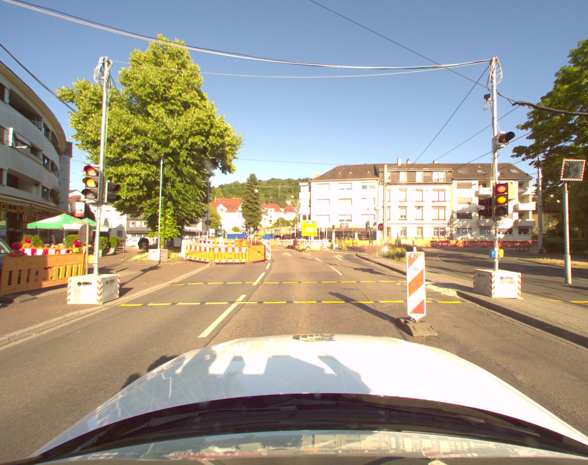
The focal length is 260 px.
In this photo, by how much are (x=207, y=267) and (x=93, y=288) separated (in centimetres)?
794

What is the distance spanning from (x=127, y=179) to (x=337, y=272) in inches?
481

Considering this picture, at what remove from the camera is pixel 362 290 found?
7353mm

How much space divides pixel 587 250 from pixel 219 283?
33.0 meters

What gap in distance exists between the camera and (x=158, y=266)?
13.6m

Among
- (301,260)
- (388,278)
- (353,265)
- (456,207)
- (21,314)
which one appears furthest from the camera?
(456,207)

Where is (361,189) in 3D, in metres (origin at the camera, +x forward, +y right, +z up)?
(47.74, 12.79, 7.92)

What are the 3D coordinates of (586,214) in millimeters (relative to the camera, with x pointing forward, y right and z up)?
(21644, 26348, 1644)

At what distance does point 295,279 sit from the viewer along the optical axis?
938 centimetres

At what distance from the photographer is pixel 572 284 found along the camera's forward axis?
8.41 m

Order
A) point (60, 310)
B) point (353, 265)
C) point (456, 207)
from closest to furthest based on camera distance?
point (60, 310), point (353, 265), point (456, 207)

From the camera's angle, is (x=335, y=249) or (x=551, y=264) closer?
(x=551, y=264)

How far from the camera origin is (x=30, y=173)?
20.9 metres

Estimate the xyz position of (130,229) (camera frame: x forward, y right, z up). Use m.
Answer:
(63.18, -37.94, 0.66)

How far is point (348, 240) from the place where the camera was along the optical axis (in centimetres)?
4185

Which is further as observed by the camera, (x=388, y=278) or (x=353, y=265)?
(x=353, y=265)

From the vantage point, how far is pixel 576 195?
22.2 meters

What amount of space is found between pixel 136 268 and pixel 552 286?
17000 millimetres

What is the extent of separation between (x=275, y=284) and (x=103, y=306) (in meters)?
4.42

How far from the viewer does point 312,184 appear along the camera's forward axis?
164ft

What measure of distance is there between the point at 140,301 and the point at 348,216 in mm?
44120

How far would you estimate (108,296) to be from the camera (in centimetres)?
669

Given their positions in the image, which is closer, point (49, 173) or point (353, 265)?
point (353, 265)
